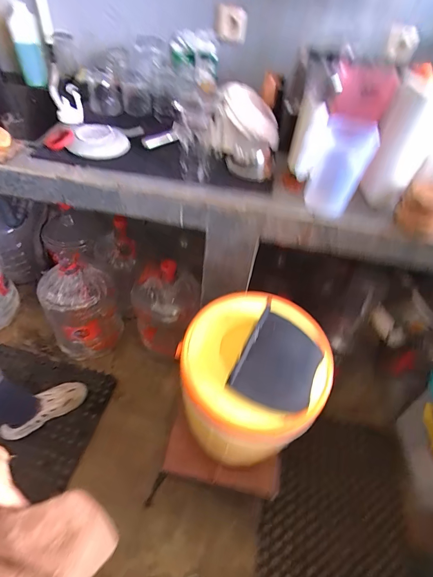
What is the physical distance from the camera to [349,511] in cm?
116.4

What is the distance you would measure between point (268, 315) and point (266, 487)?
0.470 m

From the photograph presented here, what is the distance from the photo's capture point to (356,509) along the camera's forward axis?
1.162 m

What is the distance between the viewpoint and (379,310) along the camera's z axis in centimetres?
119.0

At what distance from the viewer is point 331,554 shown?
3.593ft

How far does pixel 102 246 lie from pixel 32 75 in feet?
2.093

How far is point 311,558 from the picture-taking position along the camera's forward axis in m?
1.086

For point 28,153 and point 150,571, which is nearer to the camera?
point 28,153

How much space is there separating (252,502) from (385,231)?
1020mm

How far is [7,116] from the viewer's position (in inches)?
45.87

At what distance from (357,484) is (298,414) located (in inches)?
36.15

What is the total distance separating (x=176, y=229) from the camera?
4.535 ft

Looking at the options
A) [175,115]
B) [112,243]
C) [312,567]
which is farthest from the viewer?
[112,243]

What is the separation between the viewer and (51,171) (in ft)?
2.570

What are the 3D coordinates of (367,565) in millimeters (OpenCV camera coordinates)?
(504, 924, 1077)

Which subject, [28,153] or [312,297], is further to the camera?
[312,297]

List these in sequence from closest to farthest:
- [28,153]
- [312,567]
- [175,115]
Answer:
[28,153] < [175,115] < [312,567]

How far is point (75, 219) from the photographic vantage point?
4.792ft

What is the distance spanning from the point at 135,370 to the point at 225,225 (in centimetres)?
91.3

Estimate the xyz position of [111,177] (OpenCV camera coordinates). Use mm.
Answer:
(-249, -263, 765)

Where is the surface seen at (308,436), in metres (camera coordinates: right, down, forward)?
(0.392, 0.633, 1.379)

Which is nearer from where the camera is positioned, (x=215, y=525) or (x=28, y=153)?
(x=28, y=153)

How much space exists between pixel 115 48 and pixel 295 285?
1.030 meters
